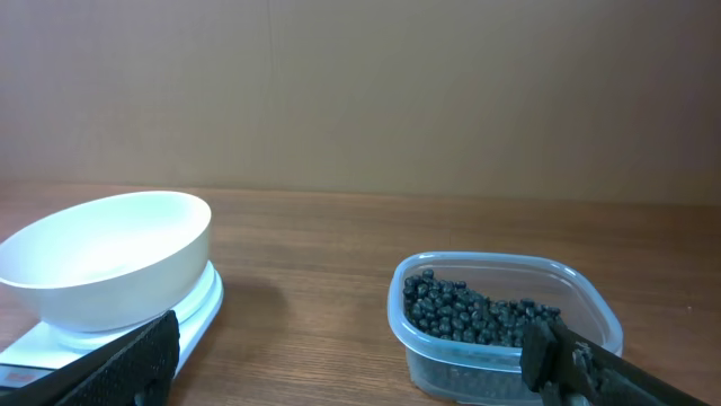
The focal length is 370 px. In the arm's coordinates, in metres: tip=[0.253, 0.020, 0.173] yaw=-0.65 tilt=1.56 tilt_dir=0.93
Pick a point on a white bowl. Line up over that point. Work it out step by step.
White bowl: pixel (104, 263)
Going straight down, the gripper lands: below the picture
Error right in the picture ~ -0.264 m
Error up in the picture ~ 0.234 m
Picture right, in the arm's axes = (cos(yaw), sin(yaw)) = (cos(-0.65), sin(-0.65)) = (0.796, -0.605)
Picture up, in the arm's axes = (-sin(yaw), cos(yaw)) = (0.605, 0.796)
Move = error right * picture right + error up * picture up = -0.264 * (0.796, -0.605) + 0.234 * (0.605, 0.796) = (-0.069, 0.346) m
Target = tip + move = (0.253, 0.020) + (-0.069, 0.346) = (0.184, 0.366) m
Length of the move = sqrt((-0.069)**2 + 0.346**2) = 0.353 m
Lined up already (within 0.02 m)? 0.353 >= 0.02, so no
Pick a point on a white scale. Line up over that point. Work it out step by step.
White scale: pixel (49, 347)
Going straight down, the gripper lands: below the picture
Error right in the picture ~ -0.263 m
Error up in the picture ~ 0.149 m
Picture right, in the arm's axes = (cos(yaw), sin(yaw)) = (cos(-0.65), sin(-0.65)) = (0.796, -0.605)
Picture up, in the arm's axes = (-sin(yaw), cos(yaw)) = (0.605, 0.796)
Move = error right * picture right + error up * picture up = -0.263 * (0.796, -0.605) + 0.149 * (0.605, 0.796) = (-0.119, 0.278) m
Target = tip + move = (0.253, 0.020) + (-0.119, 0.278) = (0.134, 0.298) m
Length of the move = sqrt((-0.119)**2 + 0.278**2) = 0.302 m
Lined up already (within 0.02 m)? 0.302 >= 0.02, so no
